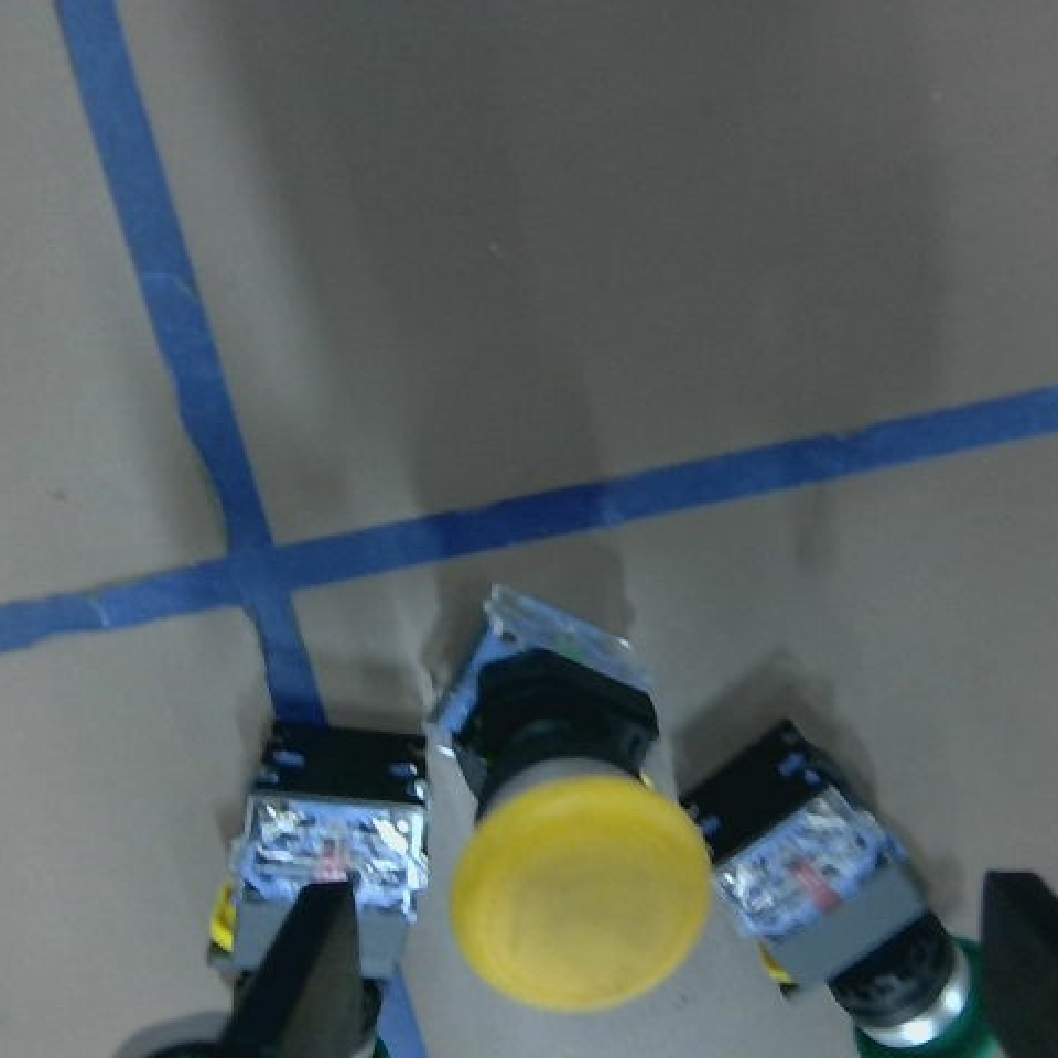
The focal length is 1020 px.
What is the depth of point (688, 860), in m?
0.146
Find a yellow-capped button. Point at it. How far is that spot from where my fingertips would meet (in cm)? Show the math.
Where the fingertips would meet: pixel (660, 899), depth ≈ 16.0 cm
Yellow-capped button: pixel (583, 891), depth ≈ 14.4 cm
Forward = object depth - fingertip depth = 14.4 - 16.0 = -1.6 cm
Right of the fingertips ≈ -1.2 cm
Down from the fingertips ≈ -0.7 cm
Total distance = sqrt(forward^2 + right^2 + down^2) = sqrt((-1.6)^2 + (-1.2)^2 + (-0.7)^2) = 2.1 cm
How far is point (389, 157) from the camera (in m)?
0.182
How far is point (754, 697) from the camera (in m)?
0.227
